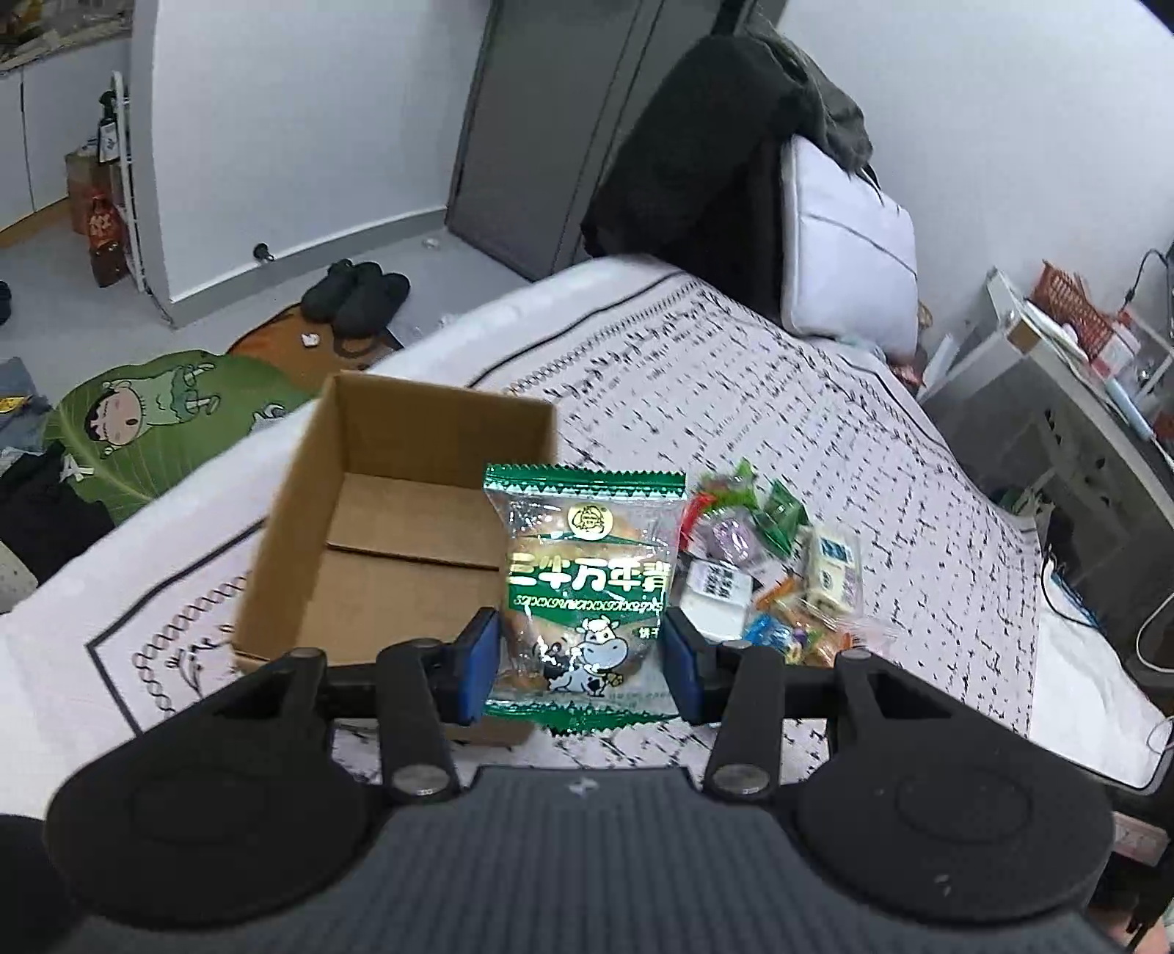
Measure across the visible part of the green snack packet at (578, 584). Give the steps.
True size ≈ 6.6 cm
Edge pixels: (571, 730), (585, 470)
Size in the image = √((585 − 571)² + (730 − 470)²) = 260 px
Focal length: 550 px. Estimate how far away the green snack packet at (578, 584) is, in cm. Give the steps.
Depth = focal length × true size ÷ size in the image = 550 × 6.6 ÷ 260 = 14.0 cm
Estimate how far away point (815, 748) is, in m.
0.317
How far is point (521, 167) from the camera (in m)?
1.282
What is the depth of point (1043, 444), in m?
0.717
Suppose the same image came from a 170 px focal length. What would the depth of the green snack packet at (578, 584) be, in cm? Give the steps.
Depth = focal length × true size ÷ size in the image = 170 × 6.6 ÷ 260 = 4.3 cm
